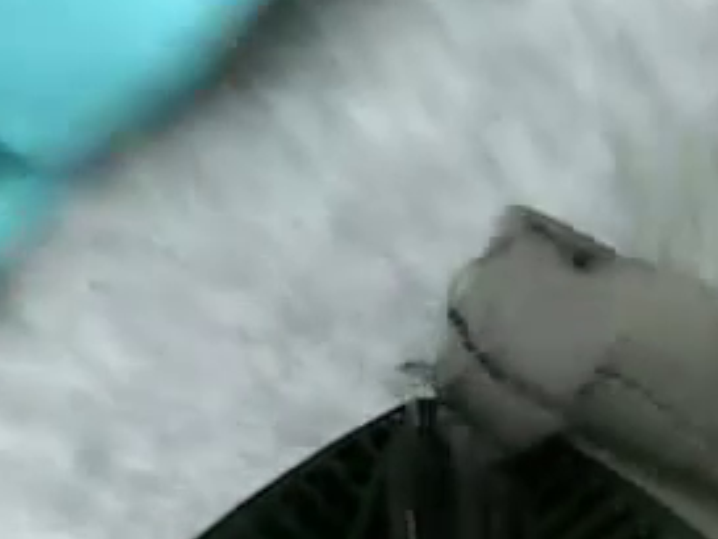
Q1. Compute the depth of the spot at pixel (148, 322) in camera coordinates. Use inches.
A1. Somewhere near 6.4 in.

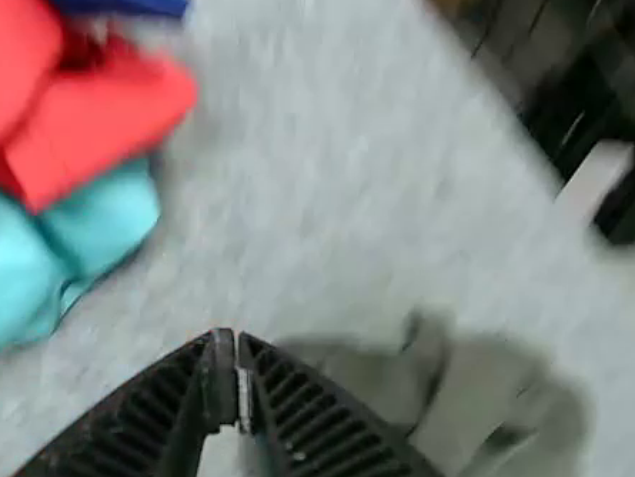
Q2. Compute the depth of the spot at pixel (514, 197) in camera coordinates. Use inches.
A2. Somewhere near 17.2 in.

